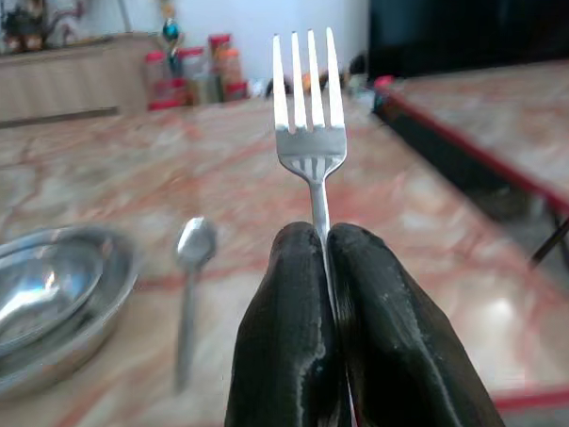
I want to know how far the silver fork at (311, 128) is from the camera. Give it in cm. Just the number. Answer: 13.1
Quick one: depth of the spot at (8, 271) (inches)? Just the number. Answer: 11.7
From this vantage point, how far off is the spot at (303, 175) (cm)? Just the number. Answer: 12.3
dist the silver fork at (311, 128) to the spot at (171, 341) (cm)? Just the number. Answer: 20.5
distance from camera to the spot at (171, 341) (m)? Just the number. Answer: 0.271
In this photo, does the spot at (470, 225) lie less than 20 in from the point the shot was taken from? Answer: Yes
